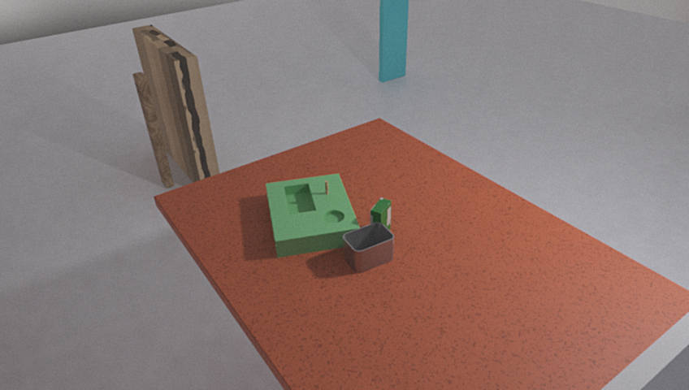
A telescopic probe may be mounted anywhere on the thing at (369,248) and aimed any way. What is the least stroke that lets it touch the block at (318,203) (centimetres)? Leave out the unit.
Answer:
1.2
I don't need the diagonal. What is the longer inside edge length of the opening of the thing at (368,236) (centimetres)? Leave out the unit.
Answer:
8.2
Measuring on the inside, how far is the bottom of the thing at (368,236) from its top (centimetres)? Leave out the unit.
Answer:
5.1
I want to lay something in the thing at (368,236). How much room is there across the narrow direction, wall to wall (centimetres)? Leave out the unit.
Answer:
5.6
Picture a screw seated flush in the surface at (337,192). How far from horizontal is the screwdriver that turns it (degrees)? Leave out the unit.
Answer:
90
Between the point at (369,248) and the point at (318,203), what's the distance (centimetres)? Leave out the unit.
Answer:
18.7
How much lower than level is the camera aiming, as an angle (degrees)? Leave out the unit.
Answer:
34
